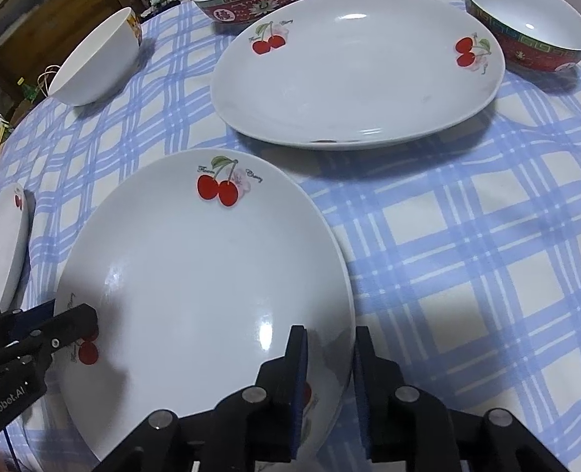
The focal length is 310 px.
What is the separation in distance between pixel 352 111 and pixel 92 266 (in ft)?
0.634

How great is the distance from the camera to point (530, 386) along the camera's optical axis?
0.331 ft

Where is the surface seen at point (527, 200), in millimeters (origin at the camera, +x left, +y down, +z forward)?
(-123, -21, 126)

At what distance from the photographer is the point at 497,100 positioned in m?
0.153

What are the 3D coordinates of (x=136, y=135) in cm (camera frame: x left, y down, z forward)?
(13.1, -8.5, 22.7)

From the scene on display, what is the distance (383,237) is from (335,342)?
61mm

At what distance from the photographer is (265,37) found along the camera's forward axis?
211 millimetres

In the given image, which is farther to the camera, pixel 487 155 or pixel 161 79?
pixel 161 79

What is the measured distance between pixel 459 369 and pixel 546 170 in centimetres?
12.0

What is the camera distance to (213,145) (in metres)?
0.193

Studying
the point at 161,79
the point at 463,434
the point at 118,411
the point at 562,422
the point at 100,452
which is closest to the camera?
the point at 463,434

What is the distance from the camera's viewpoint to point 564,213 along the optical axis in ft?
0.380

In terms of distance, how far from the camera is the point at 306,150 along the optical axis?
0.170 m

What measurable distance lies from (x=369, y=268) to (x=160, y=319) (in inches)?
4.73

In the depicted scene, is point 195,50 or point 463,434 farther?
point 195,50

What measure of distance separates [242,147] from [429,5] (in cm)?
18.1

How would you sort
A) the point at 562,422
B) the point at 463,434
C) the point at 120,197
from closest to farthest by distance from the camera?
the point at 463,434, the point at 562,422, the point at 120,197

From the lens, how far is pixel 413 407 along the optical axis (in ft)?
0.214

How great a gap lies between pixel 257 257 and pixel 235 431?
0.101 meters

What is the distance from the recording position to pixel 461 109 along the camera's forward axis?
13.5cm

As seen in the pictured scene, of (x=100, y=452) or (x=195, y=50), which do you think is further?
(x=195, y=50)

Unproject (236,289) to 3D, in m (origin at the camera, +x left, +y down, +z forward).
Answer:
(0.028, 0.027, 0.156)

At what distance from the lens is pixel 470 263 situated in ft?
0.432
